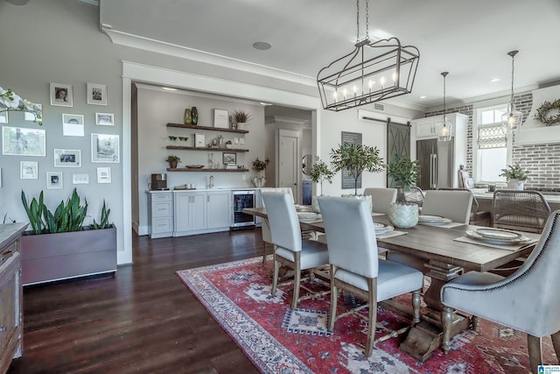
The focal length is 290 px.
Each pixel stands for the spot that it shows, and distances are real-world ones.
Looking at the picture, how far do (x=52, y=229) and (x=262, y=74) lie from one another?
3.50m

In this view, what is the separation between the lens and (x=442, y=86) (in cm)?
572

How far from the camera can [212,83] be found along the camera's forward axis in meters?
4.24

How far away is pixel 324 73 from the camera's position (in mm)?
4977

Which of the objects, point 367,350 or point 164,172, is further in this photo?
point 164,172

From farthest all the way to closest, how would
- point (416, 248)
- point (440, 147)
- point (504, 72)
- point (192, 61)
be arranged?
point (440, 147) > point (504, 72) > point (192, 61) > point (416, 248)

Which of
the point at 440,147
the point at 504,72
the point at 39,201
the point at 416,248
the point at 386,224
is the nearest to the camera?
the point at 416,248

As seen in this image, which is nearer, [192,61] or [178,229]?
[192,61]

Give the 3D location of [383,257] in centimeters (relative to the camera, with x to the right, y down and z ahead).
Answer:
(138, 95, 385)

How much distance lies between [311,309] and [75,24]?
3.99 meters

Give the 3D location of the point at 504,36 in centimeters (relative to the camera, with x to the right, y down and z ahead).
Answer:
(282, -189, 362)

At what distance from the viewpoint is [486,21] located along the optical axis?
3264 millimetres

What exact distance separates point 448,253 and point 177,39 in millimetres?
3829

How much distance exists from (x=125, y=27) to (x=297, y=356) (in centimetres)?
383

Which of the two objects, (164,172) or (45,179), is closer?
(45,179)

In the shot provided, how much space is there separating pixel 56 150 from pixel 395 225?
3612 mm

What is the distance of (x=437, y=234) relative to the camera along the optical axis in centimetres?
206

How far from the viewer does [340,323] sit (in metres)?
2.19

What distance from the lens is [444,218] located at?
2.62 m

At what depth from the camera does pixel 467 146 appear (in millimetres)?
6715

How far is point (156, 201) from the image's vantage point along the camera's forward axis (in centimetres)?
514

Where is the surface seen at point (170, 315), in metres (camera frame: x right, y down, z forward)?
(-0.89, 1.04, 2.34)

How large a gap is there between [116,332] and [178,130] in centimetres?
443
